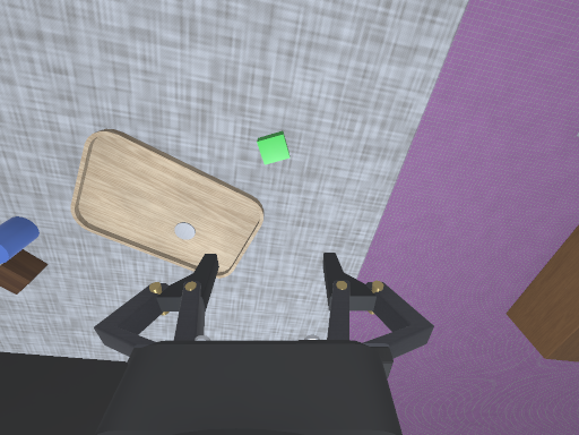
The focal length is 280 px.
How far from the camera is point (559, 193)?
47.69 inches

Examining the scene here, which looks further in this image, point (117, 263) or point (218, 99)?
point (117, 263)

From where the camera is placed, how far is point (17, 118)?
28.0 cm

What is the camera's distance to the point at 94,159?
0.30 meters

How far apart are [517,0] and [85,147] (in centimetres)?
122.5

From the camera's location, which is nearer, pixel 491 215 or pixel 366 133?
pixel 366 133

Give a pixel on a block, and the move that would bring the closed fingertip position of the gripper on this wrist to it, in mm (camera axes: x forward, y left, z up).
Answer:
[273,147], offset (144, 7, 92)

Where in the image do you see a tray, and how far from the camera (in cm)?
[158, 198], 32.5 cm

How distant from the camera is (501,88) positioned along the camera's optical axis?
0.99m

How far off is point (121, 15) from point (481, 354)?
7.500 feet

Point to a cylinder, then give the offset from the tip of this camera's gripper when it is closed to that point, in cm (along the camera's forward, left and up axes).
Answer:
[16,236], offset (17.4, 29.6, 0.1)

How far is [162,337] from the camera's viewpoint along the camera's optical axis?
0.45 meters

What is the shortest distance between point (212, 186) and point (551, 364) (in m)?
2.57

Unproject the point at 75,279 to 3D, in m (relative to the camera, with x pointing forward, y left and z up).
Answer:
(0.386, 0.292, -0.084)

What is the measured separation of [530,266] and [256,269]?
1635mm

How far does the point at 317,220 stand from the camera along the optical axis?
35.0 centimetres

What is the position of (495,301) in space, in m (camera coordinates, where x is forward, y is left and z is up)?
(1.542, -1.122, -0.458)

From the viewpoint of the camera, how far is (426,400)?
2043mm

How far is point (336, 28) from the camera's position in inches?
9.85

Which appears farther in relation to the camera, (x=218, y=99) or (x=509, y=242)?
(x=509, y=242)

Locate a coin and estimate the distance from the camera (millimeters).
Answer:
(184, 230), 346 millimeters
